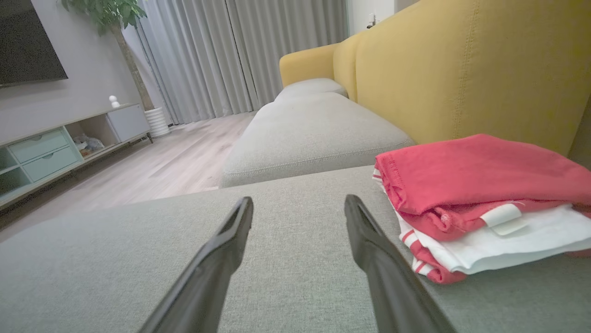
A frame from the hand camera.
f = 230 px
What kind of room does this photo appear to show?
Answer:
It appears to show a living room.
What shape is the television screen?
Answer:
The television screen is rectangular.
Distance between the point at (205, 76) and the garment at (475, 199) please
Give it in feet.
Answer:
13.0
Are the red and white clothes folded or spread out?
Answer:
The red and white clothes are folded in a stack.
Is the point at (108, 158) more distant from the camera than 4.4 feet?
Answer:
yes
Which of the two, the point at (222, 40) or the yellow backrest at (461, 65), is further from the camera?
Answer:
point at (222, 40)
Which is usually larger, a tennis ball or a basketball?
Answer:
A basketball is usually larger than a tennis ball.
